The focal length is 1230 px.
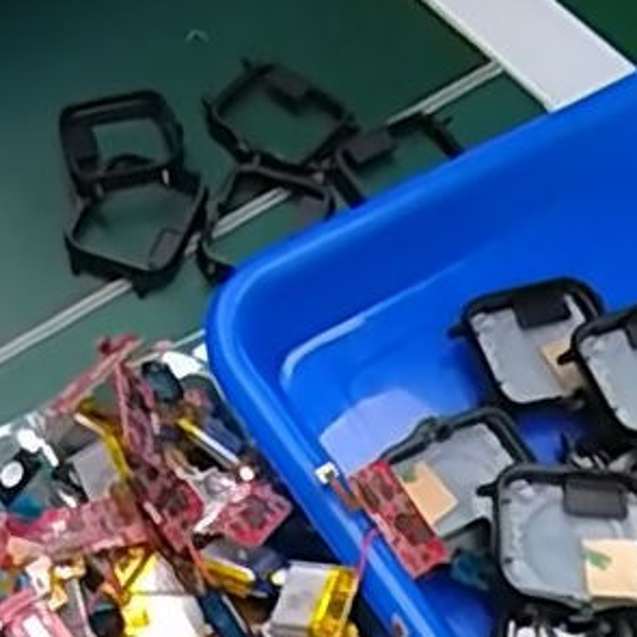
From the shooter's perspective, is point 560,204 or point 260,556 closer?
point 260,556

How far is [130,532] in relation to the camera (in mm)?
305

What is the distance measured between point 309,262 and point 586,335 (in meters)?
0.078

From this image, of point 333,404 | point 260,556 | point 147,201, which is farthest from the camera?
point 147,201

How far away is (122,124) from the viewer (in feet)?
1.335

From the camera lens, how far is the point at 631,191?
15.14 inches

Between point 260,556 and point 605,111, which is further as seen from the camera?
point 605,111

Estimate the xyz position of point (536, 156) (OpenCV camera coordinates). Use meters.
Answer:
(0.064, -0.048, 0.367)

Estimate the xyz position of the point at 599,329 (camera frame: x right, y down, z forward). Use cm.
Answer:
(7.6, 0.3, 34.0)

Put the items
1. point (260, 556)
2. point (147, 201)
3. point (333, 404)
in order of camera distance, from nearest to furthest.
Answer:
point (260, 556)
point (333, 404)
point (147, 201)

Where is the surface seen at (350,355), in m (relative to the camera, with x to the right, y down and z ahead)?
(0.009, 0.011, 0.355)

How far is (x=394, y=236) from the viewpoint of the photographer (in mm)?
353

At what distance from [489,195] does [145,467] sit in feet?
0.438

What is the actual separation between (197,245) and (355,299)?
6.0 centimetres

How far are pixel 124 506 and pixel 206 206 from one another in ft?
0.380

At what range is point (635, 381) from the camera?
33.9 centimetres

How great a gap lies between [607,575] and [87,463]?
136 mm

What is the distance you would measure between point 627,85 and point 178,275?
147 mm

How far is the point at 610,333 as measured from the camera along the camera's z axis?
0.342m

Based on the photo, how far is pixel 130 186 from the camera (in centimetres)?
38.6

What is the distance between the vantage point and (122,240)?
0.383 m

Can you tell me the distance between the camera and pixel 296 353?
0.344 metres

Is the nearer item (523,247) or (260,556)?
(260,556)
